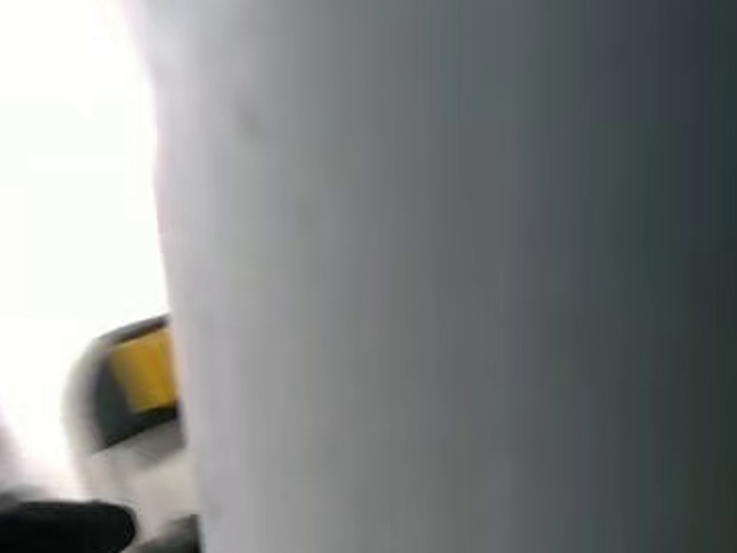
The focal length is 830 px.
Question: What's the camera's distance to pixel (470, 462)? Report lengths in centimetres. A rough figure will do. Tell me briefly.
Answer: Somewhere near 7 cm.

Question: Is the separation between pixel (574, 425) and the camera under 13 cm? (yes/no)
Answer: yes

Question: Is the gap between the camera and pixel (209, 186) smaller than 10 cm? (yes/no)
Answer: yes

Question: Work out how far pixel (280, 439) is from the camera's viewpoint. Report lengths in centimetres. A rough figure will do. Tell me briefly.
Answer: Maybe 7 cm.

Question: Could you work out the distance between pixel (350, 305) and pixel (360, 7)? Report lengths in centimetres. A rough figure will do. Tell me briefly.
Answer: 2 cm

